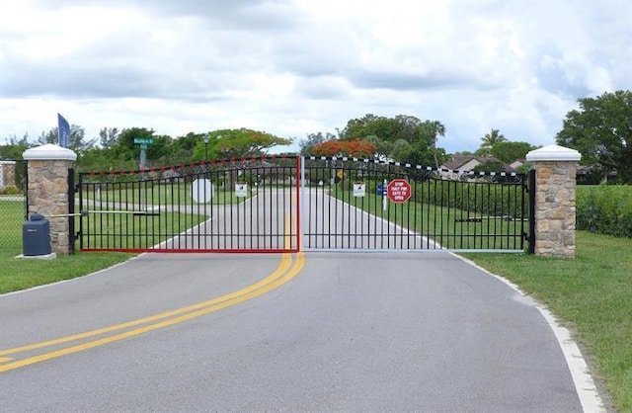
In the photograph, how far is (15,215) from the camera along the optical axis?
28328 millimetres

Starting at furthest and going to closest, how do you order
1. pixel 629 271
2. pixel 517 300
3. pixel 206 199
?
1. pixel 206 199
2. pixel 629 271
3. pixel 517 300

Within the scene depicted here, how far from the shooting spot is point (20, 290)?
1118 centimetres

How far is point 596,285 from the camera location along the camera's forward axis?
11430mm

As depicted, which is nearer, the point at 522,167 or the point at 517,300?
the point at 517,300

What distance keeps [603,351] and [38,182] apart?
11.7 meters

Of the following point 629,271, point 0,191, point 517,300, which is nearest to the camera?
point 517,300

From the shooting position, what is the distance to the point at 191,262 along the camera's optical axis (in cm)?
1486

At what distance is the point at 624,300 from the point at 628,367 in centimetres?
354

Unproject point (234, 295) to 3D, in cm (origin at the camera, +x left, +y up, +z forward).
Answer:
(118, -130, 1068)

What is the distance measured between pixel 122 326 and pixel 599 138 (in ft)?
257

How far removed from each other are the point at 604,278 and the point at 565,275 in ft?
2.05

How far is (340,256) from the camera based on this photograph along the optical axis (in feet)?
51.6

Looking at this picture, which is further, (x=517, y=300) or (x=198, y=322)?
(x=517, y=300)

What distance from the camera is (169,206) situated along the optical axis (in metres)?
40.8

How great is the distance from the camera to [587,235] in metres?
22.4

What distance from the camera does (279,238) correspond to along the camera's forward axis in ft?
71.5

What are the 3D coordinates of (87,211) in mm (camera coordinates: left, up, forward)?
(4766, -113, 15344)

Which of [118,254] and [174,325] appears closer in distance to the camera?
[174,325]

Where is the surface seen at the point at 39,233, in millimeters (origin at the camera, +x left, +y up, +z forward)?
(5443, -534, 14461)

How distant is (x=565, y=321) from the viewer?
9023 mm

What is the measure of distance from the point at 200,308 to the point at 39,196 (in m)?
7.07

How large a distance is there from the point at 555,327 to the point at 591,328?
1.33 ft
